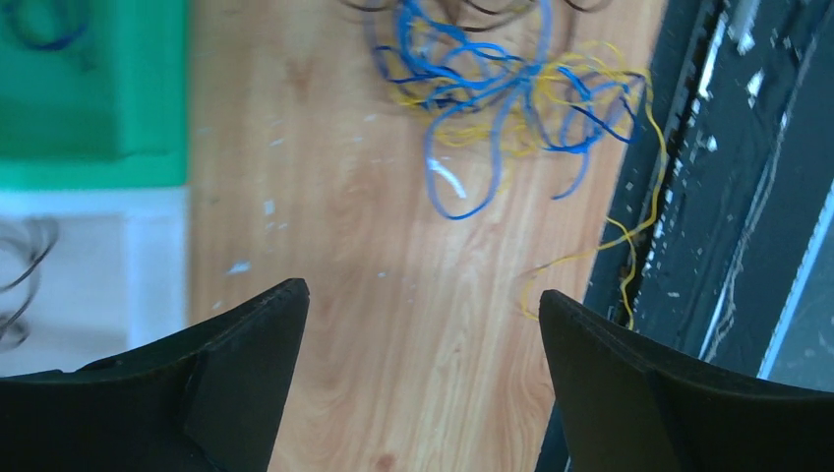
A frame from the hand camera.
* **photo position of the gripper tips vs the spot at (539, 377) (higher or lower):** Higher.
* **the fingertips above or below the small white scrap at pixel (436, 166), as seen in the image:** Below.
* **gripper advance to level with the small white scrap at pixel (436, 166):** 12 cm.
